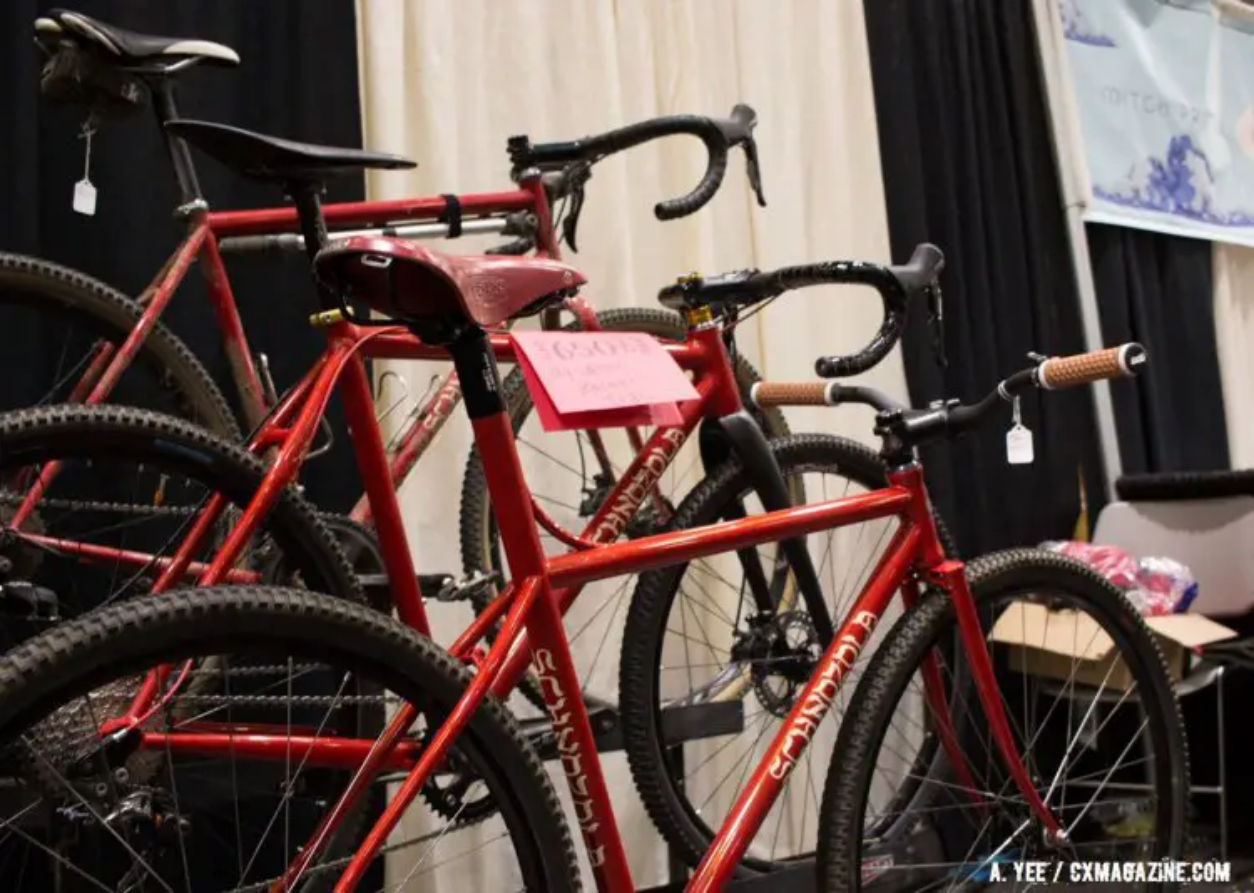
How far off is the cardboard box from whoever took this picture? Use a full sentence. In this image, the depth of the cardboard box is roughly 9.7 feet.
Compute the depth of the bicycle wheel at (739,656) in camera coordinates. Use a full sentence. The distance from the camera to the bicycle wheel at (739,656) is 8.3 feet.
Tell me the distance from the viewpoint to the tan cork bar tape at (1089,367). Use a full sentence. The camera depth at the tan cork bar tape at (1089,367) is 7.4 feet.
Say the depth of the spot at (1214,273). Use a full sentence. Along the camera's viewing axis, the spot at (1214,273) is 14.3 feet out.
In this image, which is closer: the spot at (821,111) or the spot at (418,101)? Use a full sentence. Of the spot at (821,111) and the spot at (418,101), nearest the camera position is the spot at (418,101).
Can you estimate how far the bicycle wheel at (739,656) is from the spot at (1024,214)? Use a full sentence. The spot at (1024,214) and the bicycle wheel at (739,656) sit about 6.1 feet from each other.
How much distance separates the camera from the spot at (1024,214)? Use a full sentence. The z-distance from the camera to the spot at (1024,214) is 12.9 feet.
Checking: how far is the cardboard box at (1092,644) from the spot at (418,101)? Use a full sentence. Going straight from the cardboard box at (1092,644) to the spot at (418,101) covers 5.4 feet.
